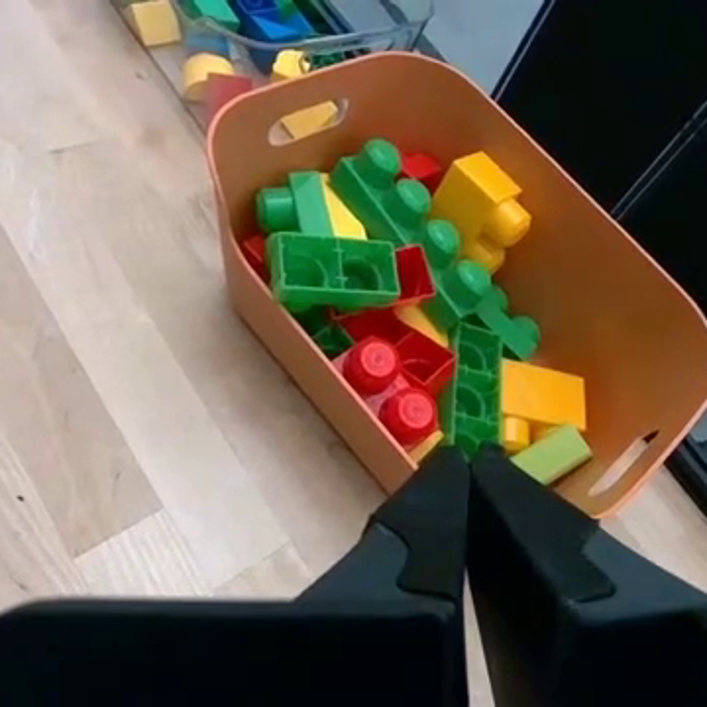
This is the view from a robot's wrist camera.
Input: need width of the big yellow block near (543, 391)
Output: roughly 37 millimeters
